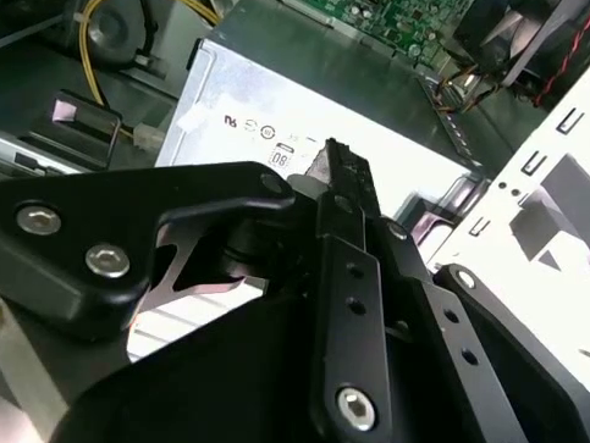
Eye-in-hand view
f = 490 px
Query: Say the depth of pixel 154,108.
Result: ~33.9 centimeters
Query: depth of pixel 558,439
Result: ~8.6 centimeters
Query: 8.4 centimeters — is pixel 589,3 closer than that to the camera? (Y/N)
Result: N
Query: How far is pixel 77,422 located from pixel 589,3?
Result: ~21.0 centimeters
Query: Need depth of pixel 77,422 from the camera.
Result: ~5.8 centimeters
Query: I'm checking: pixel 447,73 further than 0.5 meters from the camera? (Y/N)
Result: N
